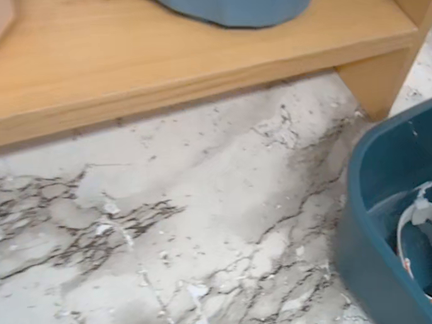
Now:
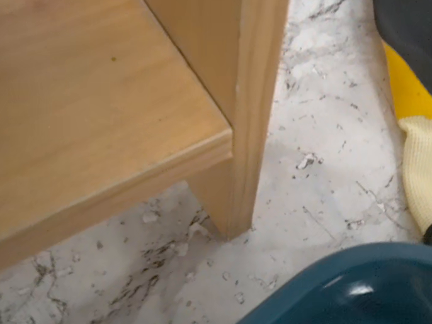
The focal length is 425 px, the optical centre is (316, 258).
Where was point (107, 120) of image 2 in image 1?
[370, 16]
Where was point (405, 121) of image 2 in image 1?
out of view
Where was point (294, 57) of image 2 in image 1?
hidden
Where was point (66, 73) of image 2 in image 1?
out of view
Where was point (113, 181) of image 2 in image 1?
[376, 36]
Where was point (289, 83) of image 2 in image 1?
hidden
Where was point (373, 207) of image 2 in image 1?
out of view
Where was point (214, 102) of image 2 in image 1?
[409, 17]
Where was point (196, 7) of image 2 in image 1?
out of view
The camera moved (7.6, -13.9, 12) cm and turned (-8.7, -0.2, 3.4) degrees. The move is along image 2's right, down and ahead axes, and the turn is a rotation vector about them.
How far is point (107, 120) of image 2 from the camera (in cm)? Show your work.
In image 1: (370, 16)
Lens distortion: small, but non-square pixels can throw off triangulation
Estimated depth: about 10.5 cm
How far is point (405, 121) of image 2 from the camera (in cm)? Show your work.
In image 1: out of view, so can't triangulate
Estimated depth: about 21.4 cm
